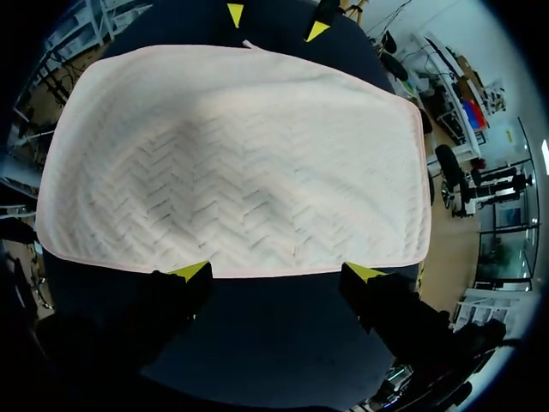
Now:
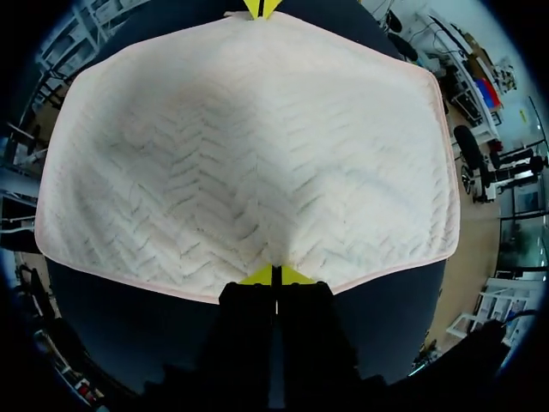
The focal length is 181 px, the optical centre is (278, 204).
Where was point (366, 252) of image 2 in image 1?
[349, 252]
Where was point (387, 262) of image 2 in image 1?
[366, 261]
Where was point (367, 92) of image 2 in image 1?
[358, 118]
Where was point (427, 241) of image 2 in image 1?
[402, 248]
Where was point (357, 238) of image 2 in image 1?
[342, 240]
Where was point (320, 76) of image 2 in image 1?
[320, 102]
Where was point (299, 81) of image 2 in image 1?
[302, 105]
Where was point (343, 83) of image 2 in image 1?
[339, 109]
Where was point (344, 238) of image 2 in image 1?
[331, 240]
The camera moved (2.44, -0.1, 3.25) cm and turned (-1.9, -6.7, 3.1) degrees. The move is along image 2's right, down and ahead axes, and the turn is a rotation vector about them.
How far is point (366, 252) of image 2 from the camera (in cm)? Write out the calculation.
Same point in image 1: (349, 252)
Lens distortion: too large to triangulate
Estimated depth ≈ 15.8 cm
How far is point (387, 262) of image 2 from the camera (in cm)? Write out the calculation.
Same point in image 1: (366, 261)
Lens distortion: too large to triangulate
Estimated depth ≈ 16.1 cm
